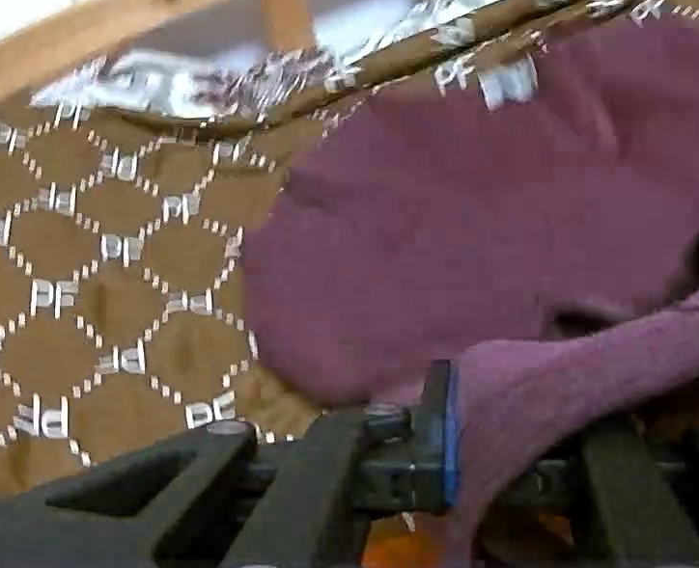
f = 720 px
Question: In this picture, how far from the camera is pixel (350,304)?
Answer: 17.7 in

Question: From the camera's point of view, is pixel (375,89) more than 20 in away? Return a boolean.
Answer: true

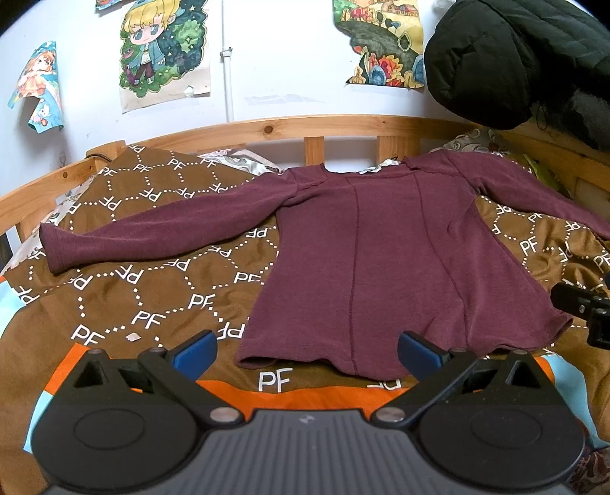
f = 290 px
Question: In this picture, how far from the camera is pixel (94,341)?
Answer: 8.5 in

Question: From the camera's point of view, is pixel (321,80) more than 14 in away? Return a boolean.
Answer: true

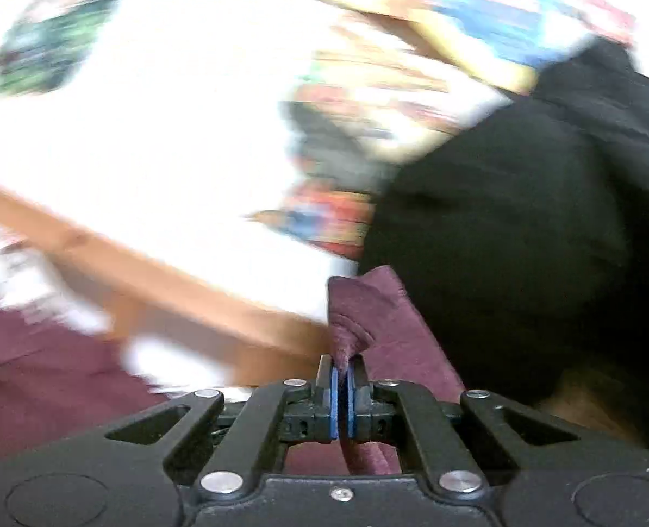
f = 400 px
Question: In this picture, how far from the camera is pixel (438,188)?
Answer: 10.2 in

Question: From the camera's point of view, is pixel (186,212) more than 50 in away? Return a boolean.
Answer: false

